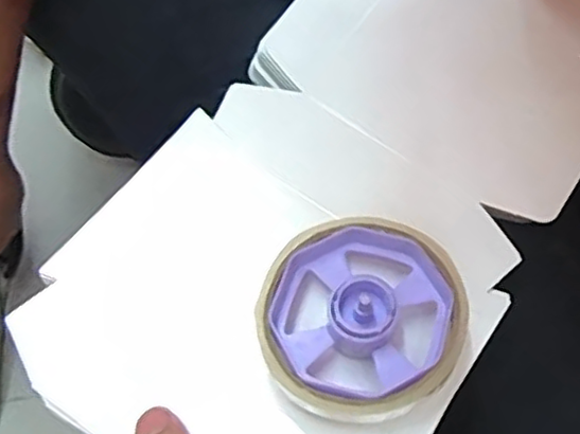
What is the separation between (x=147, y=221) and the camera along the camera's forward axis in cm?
34.1

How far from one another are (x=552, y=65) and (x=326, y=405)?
8.73 inches

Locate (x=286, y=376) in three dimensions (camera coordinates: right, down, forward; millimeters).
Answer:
(0, 62, 272)

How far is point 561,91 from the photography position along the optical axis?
35.0 centimetres

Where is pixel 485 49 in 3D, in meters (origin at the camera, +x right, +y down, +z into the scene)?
(0.108, -0.093, 0.363)

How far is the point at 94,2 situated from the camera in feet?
1.25

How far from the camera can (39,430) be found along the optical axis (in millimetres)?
534

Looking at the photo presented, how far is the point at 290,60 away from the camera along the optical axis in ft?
1.21

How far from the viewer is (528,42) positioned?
0.36 m

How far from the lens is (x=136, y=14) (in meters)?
0.39

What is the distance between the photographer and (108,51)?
15.36 inches

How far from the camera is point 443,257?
29.0 centimetres

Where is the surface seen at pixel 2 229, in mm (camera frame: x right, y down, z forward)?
(-174, 7, 462)
